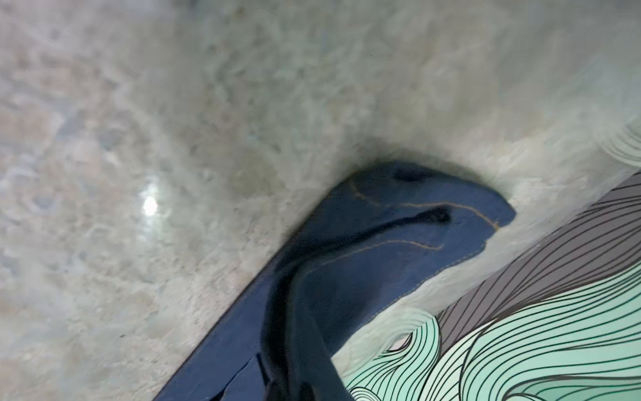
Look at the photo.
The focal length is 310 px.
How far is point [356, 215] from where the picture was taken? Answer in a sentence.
As far as I can tell, point [356, 215] is 11.7 centimeters from the camera.

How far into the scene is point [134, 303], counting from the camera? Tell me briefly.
Looking through the camera, point [134, 303] is about 9.1 centimeters away.

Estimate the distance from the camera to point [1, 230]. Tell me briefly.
The distance between the lens and point [1, 230] is 5.4 centimeters.

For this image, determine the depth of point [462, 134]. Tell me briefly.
Along the camera's viewing axis, point [462, 134] is 12.2 centimeters out.

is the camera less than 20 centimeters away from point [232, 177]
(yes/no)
Yes.

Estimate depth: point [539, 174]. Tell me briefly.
Point [539, 174] sits 21.1 centimeters from the camera.

